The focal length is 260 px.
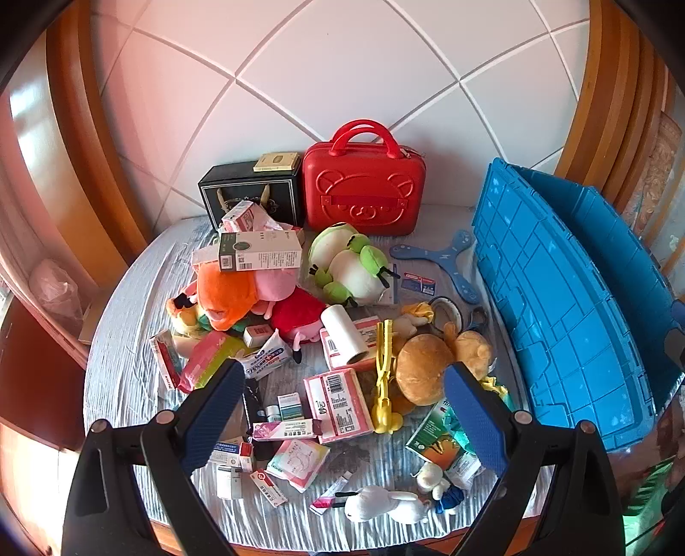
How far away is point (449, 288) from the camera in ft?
1.87

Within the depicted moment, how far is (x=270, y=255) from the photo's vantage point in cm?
41.4

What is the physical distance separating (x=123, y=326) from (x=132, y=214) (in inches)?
15.14

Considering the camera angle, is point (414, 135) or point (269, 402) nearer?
point (269, 402)

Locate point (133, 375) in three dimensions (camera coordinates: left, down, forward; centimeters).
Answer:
(48.0, 19.6, 44.2)

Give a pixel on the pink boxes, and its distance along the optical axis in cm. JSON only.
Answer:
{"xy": [341, 404], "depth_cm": 39.2}

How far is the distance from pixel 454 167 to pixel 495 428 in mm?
758

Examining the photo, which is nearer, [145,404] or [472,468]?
[472,468]

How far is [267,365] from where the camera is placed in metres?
0.46

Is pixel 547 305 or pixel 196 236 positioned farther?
pixel 196 236

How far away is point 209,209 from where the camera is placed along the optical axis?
0.63 m

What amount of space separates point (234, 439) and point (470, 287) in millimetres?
579

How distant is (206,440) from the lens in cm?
7.2

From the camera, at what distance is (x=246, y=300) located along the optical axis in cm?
42.1

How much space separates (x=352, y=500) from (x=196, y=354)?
0.37 m

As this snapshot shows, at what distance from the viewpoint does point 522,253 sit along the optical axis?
379mm

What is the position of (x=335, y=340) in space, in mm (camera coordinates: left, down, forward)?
(10, 86, 442)

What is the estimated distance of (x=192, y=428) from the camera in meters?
0.07
